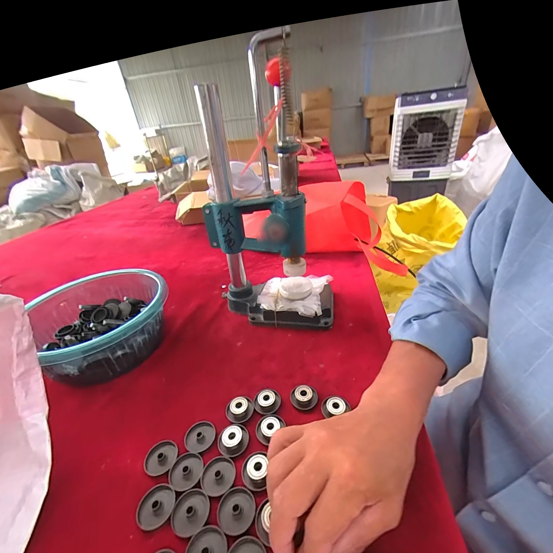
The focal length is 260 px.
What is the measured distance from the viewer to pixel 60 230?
39.76 inches

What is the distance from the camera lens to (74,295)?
0.46 meters

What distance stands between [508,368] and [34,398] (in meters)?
0.49

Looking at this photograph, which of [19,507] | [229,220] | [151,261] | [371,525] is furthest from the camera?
[151,261]

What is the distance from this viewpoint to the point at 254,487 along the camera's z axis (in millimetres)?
247

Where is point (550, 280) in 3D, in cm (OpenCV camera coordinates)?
(23.3, 0.3, 22.1)

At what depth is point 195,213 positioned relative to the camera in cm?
87.9

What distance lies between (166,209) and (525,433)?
1.26 metres

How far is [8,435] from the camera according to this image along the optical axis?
0.29 meters

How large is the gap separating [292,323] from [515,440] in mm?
293

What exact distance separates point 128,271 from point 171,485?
1.153ft

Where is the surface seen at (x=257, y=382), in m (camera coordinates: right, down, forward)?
(-0.026, 0.143, 0.351)

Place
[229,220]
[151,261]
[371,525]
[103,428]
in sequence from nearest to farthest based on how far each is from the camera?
[371,525]
[103,428]
[229,220]
[151,261]

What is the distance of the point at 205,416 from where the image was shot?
0.31 m

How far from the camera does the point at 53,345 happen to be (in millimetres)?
411

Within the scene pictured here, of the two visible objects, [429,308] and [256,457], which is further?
[429,308]

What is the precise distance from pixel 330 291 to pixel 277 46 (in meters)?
0.38

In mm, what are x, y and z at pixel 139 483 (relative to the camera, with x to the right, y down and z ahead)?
(-137, 207, 260)

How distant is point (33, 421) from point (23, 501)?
6.8 centimetres

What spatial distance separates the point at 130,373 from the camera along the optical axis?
0.38m

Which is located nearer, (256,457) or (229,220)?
(256,457)

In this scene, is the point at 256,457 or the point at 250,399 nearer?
the point at 256,457

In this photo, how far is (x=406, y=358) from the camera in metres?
0.29
